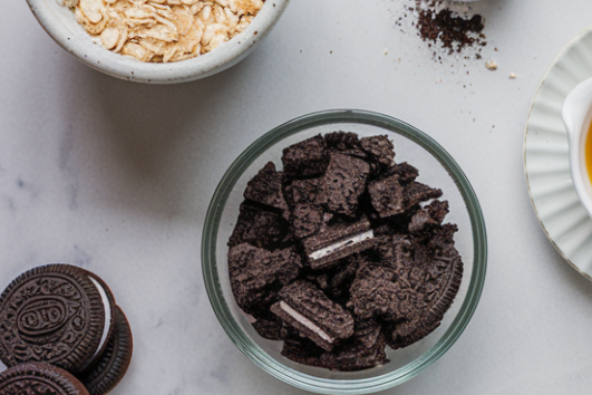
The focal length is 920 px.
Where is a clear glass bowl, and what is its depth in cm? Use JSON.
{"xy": [429, 175], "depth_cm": 37.6}
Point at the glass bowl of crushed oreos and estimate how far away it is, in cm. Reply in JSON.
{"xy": [345, 251], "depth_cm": 35.2}
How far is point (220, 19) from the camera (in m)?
0.352
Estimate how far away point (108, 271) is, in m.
0.385
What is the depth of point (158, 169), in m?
0.387
